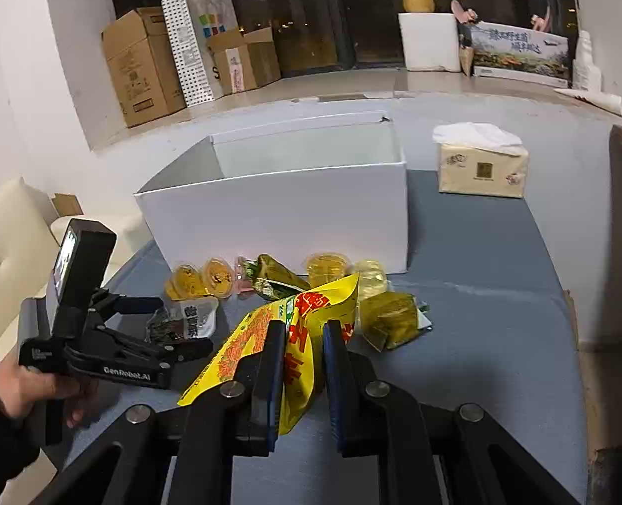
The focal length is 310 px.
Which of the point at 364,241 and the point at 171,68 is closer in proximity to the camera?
the point at 364,241

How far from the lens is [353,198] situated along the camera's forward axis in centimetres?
25.9

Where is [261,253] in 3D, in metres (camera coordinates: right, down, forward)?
(-0.052, 0.001, 0.318)

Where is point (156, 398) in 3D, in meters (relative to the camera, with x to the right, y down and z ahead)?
(-0.136, 0.130, 0.226)

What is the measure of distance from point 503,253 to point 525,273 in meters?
0.039

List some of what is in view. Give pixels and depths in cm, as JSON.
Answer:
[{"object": "tissue pack", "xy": [481, 164], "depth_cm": 36.7}]

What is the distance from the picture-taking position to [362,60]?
91.9 centimetres

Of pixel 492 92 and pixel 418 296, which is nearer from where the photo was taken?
pixel 418 296

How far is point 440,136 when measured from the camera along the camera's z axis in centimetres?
37.8

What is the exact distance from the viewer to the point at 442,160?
0.388m

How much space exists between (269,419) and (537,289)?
0.989 ft

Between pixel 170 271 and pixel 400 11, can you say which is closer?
pixel 170 271

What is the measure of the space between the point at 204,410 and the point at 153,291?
333mm

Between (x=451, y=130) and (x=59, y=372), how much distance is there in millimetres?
504

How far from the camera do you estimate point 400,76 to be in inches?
26.29

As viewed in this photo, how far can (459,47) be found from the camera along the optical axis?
24.84 inches

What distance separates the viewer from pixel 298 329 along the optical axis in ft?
0.398

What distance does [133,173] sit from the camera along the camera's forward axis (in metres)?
0.770
